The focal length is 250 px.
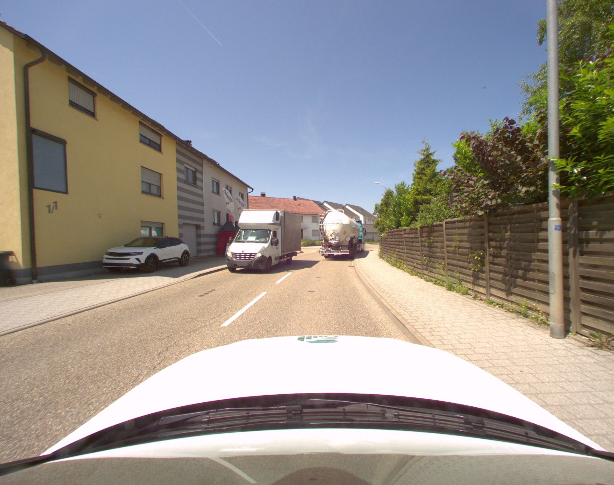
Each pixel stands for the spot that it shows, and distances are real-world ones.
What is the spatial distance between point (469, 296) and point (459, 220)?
1.81 m

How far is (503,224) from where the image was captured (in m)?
4.55

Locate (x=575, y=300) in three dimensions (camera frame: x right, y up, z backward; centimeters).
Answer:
(361, -77, -327)

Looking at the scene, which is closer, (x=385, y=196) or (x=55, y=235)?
(x=55, y=235)

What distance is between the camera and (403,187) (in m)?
15.5

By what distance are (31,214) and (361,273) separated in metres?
11.9

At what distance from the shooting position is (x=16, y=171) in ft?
27.2

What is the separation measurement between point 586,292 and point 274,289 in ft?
22.2

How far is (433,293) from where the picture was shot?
6197mm

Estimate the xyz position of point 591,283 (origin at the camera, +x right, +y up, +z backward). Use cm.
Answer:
(358, -51, -305)

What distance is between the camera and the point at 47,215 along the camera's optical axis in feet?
29.6

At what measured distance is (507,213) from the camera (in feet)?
14.6

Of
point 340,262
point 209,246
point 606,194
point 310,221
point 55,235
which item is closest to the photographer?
point 606,194

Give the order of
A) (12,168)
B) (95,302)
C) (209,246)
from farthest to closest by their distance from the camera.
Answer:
1. (209,246)
2. (12,168)
3. (95,302)

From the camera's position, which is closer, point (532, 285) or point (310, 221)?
point (532, 285)

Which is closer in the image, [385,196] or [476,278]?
[476,278]

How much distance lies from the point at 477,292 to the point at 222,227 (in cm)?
2179

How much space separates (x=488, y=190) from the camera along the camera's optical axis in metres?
4.50

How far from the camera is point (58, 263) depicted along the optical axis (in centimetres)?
935

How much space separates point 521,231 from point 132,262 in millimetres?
12257

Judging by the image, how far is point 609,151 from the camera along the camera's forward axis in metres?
2.73

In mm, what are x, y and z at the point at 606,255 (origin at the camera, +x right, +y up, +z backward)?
(3556, -151, -2869)

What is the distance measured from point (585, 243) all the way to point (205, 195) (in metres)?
21.4
